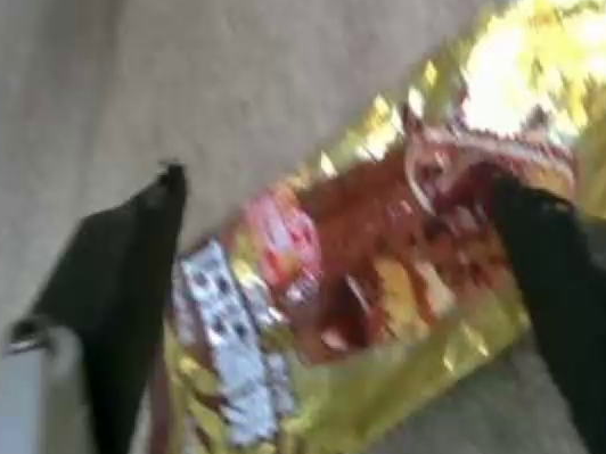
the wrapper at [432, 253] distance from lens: 15.6 cm
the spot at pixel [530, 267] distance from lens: 10.8 cm
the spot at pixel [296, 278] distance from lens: 17.9 cm
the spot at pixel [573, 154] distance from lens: 13.8 cm
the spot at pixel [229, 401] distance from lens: 18.4 cm
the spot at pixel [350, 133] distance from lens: 17.8 cm
